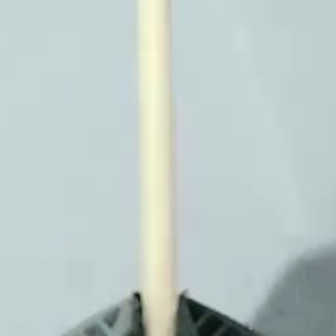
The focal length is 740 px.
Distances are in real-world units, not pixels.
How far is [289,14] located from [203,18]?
8.4cm

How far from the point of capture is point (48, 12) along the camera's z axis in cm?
57.1

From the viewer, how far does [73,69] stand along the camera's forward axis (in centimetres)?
58.5

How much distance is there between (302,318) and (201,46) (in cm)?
30.1

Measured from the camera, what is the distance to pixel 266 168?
78.2cm

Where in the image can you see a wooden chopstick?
(155, 152)

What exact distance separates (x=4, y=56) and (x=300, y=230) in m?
0.41

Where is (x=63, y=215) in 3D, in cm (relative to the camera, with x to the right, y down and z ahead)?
(-8.0, 3.6, 58.0)

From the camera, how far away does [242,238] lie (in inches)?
29.99

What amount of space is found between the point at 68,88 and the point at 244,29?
23.6 cm

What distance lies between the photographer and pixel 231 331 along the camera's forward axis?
11.7 centimetres

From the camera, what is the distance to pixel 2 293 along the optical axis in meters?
0.55

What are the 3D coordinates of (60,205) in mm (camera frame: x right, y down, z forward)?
(-83, 29, 578)

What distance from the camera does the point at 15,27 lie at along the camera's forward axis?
55.4cm

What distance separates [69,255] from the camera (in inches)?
22.96
